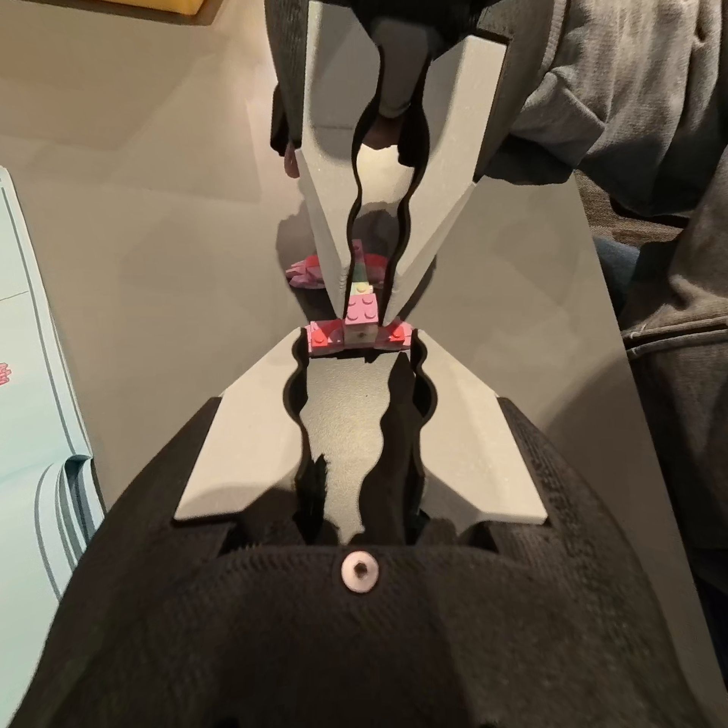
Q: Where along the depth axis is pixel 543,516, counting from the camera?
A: 6.2 cm
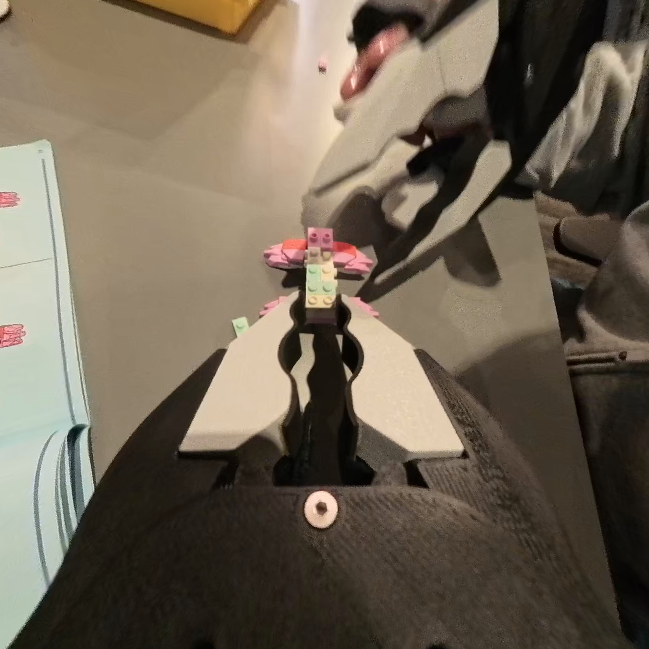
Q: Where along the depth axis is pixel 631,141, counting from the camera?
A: 22.7 cm
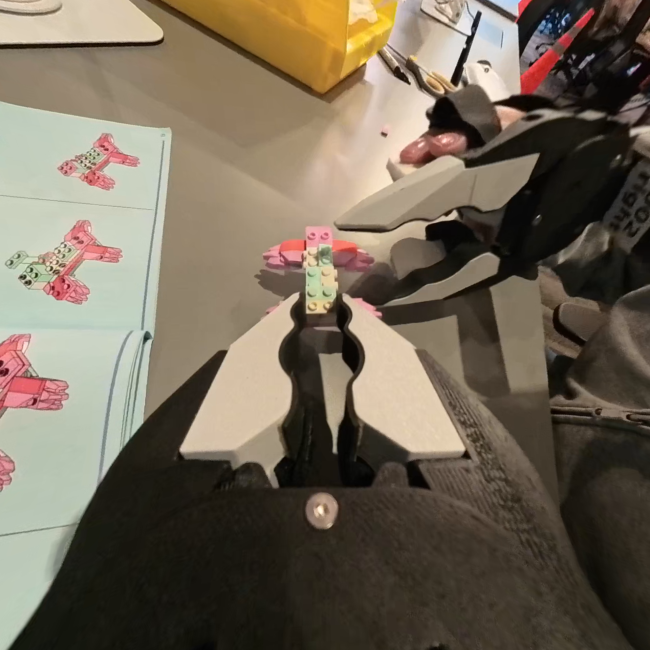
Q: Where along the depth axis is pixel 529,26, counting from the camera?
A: 138.8 cm
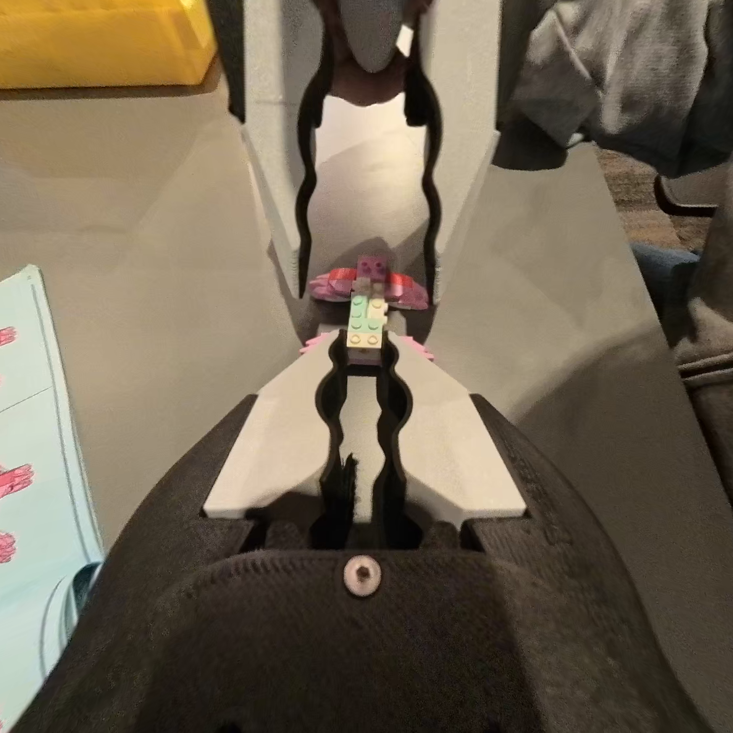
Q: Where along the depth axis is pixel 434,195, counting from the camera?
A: 11.8 cm
